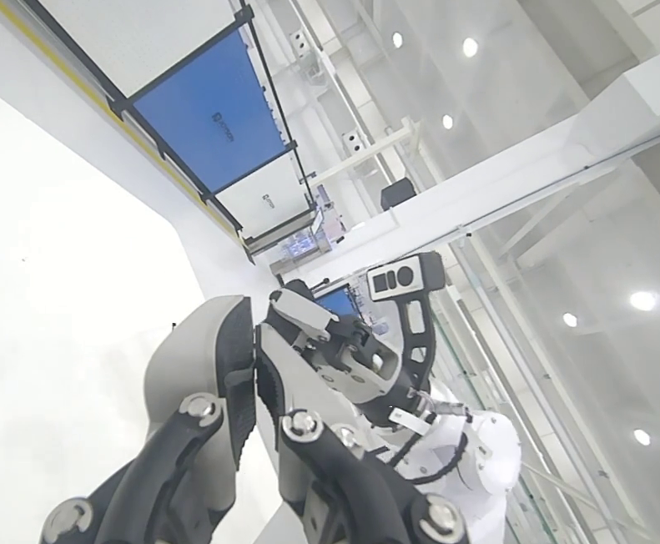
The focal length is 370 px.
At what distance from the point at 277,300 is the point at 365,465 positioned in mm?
224

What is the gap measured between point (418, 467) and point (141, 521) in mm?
307

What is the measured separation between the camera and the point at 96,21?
1.494 meters

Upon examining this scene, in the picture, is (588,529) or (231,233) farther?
(588,529)

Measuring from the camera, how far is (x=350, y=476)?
0.073 meters

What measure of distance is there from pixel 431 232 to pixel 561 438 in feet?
10.158

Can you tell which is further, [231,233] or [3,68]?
[231,233]

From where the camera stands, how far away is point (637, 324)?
387.3cm

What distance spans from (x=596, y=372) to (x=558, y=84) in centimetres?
278.8

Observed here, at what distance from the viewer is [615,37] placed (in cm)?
329.9

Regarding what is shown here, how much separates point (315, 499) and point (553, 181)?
140.74 inches

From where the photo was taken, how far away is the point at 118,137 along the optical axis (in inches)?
74.95

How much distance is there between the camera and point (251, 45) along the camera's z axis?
194.8 cm

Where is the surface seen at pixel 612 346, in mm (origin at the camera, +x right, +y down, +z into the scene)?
(2540, 744, 4160)

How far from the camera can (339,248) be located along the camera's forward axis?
372.5cm

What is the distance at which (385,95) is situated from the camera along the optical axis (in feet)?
17.069

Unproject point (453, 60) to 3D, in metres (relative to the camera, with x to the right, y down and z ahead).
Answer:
(1.132, -2.098, 4.366)

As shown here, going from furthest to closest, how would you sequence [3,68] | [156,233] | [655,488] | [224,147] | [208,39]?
[655,488], [224,147], [208,39], [3,68], [156,233]

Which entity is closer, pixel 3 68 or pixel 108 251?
pixel 108 251

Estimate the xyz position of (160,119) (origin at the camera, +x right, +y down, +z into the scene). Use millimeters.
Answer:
(-991, -875, 2053)

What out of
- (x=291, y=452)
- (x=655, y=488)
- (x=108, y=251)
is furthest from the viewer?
(x=655, y=488)

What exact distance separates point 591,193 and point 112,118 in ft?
12.573

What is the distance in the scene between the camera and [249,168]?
2.739 metres
